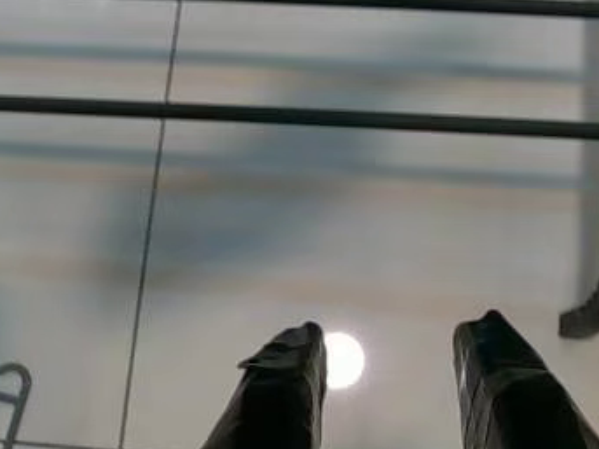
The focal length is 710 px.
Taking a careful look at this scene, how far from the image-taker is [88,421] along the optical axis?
65.5 cm

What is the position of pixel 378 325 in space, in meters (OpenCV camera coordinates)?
(0.074, 0.096, 0.659)

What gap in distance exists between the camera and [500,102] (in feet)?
2.34

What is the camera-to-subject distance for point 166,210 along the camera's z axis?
70.7 cm

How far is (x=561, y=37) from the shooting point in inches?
28.55

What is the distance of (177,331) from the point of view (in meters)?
0.67

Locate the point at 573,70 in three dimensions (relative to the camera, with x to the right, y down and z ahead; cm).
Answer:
(27.7, -15.4, 71.5)

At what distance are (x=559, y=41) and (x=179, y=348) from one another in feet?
1.60

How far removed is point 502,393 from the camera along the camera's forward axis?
80 mm

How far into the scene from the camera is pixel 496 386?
0.08m

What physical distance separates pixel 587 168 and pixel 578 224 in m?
0.06

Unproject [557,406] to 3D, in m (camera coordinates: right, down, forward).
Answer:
(0.029, 0.020, 0.076)

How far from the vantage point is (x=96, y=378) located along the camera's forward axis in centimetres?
66.6

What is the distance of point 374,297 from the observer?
0.67 metres

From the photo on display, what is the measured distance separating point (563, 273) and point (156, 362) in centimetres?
39.2
